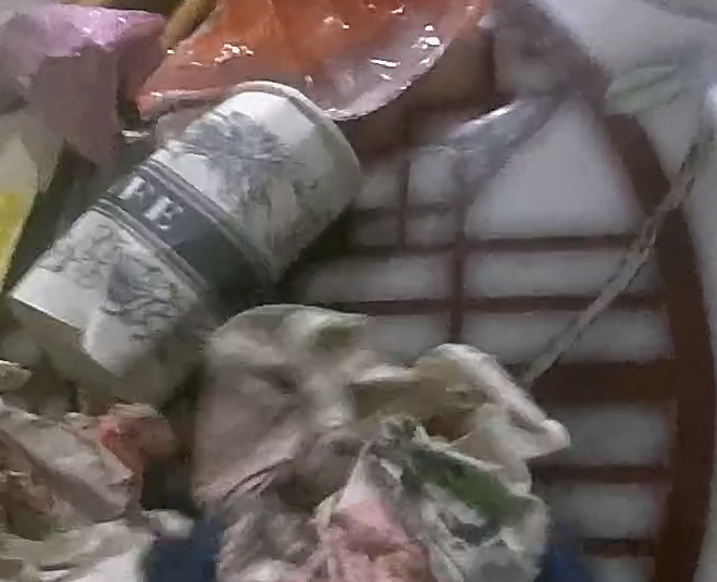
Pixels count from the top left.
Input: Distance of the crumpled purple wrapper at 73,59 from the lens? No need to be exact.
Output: 181 mm
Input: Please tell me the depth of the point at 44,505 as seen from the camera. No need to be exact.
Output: 125 mm
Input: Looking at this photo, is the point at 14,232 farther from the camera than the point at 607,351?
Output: yes
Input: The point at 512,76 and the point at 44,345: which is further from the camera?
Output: the point at 512,76
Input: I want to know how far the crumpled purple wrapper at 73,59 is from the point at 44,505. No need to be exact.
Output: 130 mm
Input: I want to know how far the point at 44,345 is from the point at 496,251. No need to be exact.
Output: 120 mm
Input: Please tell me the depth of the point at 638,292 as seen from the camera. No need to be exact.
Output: 153 mm
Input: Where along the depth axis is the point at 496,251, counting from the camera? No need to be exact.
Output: 170 mm
